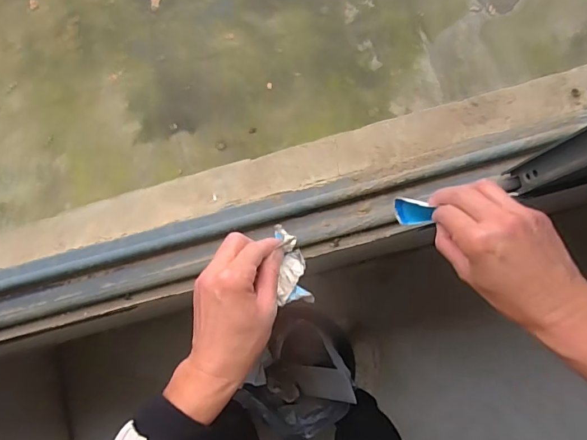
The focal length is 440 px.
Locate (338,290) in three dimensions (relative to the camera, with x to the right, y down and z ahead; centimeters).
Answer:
(12.9, 20.9, 133.0)

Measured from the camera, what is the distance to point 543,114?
1.794 ft

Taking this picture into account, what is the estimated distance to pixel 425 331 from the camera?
1318mm

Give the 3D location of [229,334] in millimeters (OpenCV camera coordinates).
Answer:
(-55, 97, 370)

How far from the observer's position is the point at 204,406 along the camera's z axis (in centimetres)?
35.5

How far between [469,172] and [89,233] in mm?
457

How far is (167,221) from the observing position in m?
0.523

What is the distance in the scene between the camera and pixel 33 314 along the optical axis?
480mm

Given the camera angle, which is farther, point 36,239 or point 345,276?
point 345,276

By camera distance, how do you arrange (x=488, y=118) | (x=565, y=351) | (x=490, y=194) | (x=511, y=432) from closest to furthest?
1. (x=565, y=351)
2. (x=490, y=194)
3. (x=488, y=118)
4. (x=511, y=432)

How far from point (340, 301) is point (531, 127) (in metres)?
0.879

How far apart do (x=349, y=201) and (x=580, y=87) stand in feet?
1.012

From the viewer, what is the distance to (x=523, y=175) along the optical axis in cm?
48.8

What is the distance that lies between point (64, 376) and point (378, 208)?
1.235 metres

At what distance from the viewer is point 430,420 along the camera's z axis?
1313 millimetres

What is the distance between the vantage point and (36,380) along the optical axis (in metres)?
1.249

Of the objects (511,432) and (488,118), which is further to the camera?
(511,432)

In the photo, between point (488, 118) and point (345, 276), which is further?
point (345, 276)

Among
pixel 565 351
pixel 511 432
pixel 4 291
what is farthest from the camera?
pixel 511 432

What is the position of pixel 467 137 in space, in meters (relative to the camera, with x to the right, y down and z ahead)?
(0.204, -0.097, 0.541)

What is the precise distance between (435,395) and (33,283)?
3.834 ft

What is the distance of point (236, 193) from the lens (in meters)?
0.531

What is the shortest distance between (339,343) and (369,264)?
0.333m
